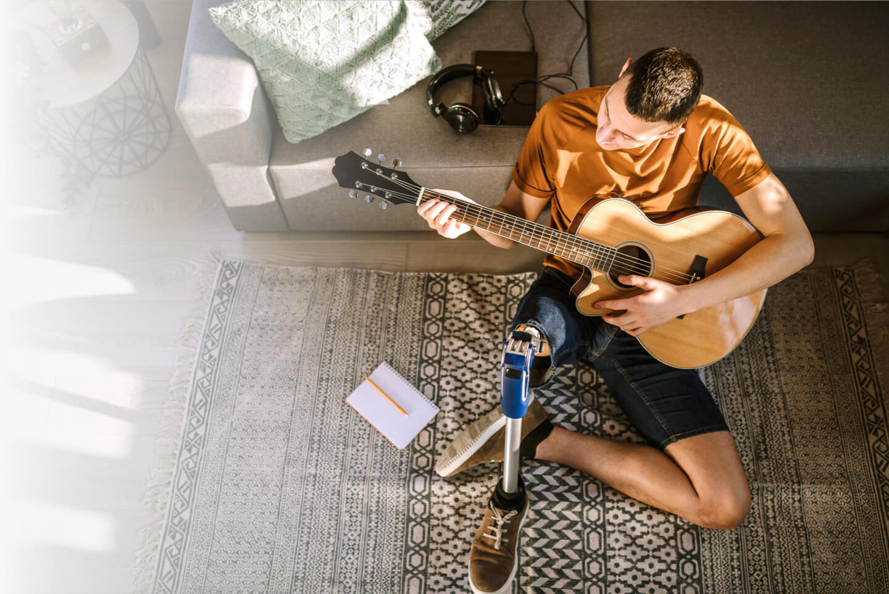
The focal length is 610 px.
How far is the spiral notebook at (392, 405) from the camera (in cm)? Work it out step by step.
Opposite edges: (366, 377), (423, 428)
Physical span parallel to the image plane ≈ 23.0 cm
Span in pixels = √((423 − 366)² + (428 − 377)²) = 76 px
Depth = focal length × physical span ÷ span in pixels = 610 × 23.0 ÷ 76 = 184.6 cm
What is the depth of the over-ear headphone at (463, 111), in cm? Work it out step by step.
Opposite edges: (426, 98), (502, 98)
Physical span parallel to the image plane ≈ 21.6 cm
Span in pixels = 502 − 426 = 76 px
Depth = focal length × physical span ÷ span in pixels = 610 × 21.6 ÷ 76 = 173.4 cm
